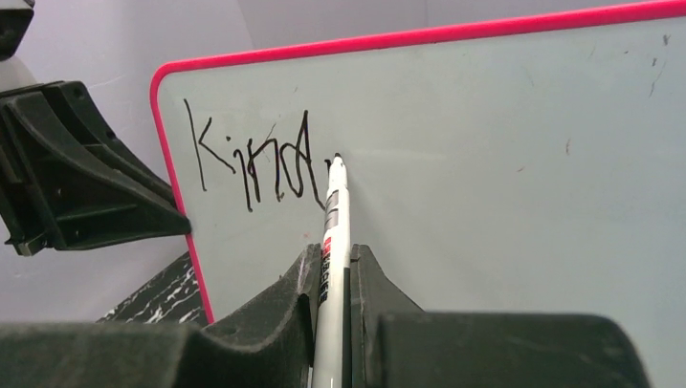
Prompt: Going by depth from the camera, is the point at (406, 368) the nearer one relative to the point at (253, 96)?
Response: yes

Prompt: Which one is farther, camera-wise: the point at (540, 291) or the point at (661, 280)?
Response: the point at (540, 291)

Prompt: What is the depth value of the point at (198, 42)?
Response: approx. 78.2 cm

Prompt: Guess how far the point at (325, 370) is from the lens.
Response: approx. 9.2 cm

